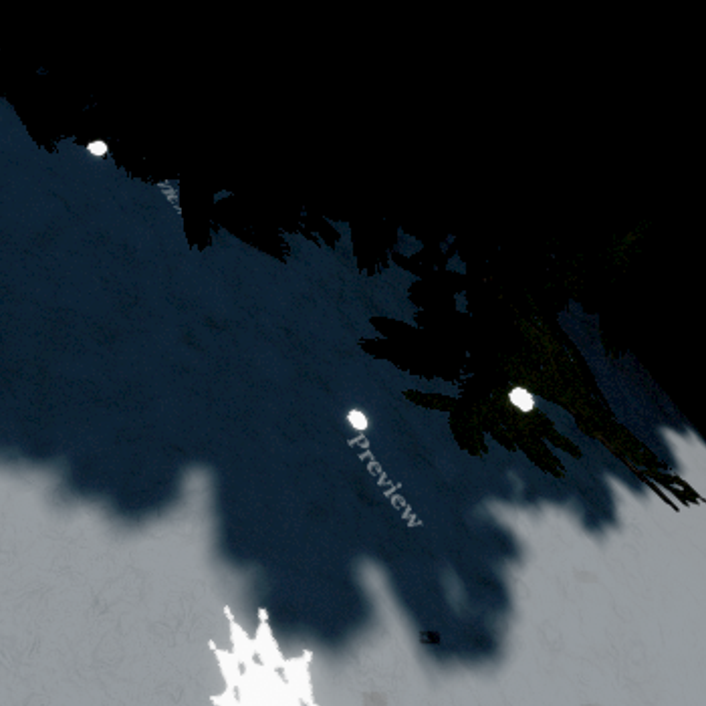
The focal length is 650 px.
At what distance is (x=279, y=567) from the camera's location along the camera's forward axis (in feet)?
10.7

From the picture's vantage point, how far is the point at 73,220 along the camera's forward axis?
405 centimetres

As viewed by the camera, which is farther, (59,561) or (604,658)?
(604,658)

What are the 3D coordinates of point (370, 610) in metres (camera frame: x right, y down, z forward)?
(0.10, 1.24, 3.34)

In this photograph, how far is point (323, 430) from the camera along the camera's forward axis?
3.90 meters

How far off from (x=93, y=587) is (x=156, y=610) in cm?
26

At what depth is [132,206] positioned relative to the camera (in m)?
4.35

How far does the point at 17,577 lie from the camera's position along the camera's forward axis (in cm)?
280

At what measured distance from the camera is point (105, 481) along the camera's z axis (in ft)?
10.4

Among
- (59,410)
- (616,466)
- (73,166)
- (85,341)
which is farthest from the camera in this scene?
(616,466)

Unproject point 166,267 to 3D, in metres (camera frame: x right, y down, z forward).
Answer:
(-1.14, -0.55, 4.15)

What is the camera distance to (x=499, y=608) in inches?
144

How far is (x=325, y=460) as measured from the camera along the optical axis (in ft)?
12.4

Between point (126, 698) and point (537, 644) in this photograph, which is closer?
point (126, 698)

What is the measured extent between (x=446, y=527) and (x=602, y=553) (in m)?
1.21

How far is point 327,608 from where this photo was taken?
3.25 metres

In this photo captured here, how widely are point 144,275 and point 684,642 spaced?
407 centimetres

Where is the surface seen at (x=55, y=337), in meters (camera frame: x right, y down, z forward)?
(-1.50, -0.10, 3.52)

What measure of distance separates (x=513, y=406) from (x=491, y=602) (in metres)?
1.78

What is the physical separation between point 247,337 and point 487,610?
208 centimetres

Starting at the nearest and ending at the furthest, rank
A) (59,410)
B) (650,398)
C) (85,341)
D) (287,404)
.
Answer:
(59,410) < (85,341) < (287,404) < (650,398)

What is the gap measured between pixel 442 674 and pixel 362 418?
4.36 feet

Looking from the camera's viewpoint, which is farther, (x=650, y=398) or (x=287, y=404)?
(x=650, y=398)
